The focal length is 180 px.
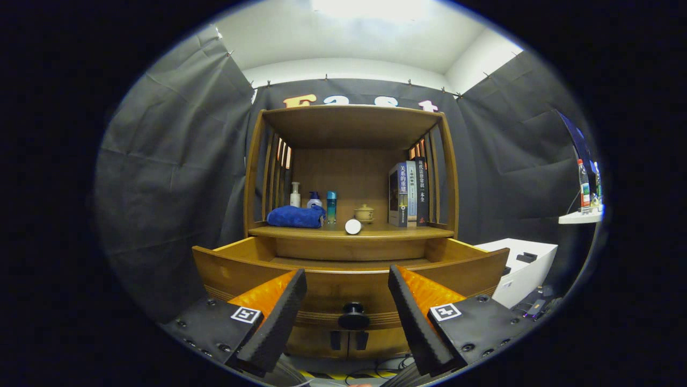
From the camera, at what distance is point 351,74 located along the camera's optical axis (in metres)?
1.522

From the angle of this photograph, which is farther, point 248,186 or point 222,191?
point 222,191

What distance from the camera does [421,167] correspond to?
594mm

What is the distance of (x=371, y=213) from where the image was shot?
692 millimetres

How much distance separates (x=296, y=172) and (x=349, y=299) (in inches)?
28.25

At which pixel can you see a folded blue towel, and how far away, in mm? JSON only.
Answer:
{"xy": [295, 216], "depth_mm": 530}

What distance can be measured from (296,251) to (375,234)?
27.9 cm

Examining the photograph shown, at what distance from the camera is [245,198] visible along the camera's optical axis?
418 mm

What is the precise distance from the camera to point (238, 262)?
0.579 ft

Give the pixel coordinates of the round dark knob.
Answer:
(353, 314)

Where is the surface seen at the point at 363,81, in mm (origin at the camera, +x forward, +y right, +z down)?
(1429, 165, -1413)

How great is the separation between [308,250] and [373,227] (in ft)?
0.760

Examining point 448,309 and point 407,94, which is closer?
point 448,309

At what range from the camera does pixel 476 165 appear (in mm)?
1212

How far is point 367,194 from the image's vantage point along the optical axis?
30.80 inches

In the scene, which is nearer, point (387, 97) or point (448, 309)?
point (448, 309)

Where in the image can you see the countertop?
(386, 232)

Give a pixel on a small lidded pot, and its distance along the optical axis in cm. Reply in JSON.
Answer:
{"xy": [364, 213], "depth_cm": 68.3}

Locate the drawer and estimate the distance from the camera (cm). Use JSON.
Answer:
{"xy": [225, 268], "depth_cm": 17.6}

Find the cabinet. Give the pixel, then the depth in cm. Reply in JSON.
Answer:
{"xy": [351, 249], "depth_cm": 54.6}

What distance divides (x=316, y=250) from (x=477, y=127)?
1.866 meters

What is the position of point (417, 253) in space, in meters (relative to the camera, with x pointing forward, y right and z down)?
(0.540, 0.235, 0.205)

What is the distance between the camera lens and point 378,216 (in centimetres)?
77.5
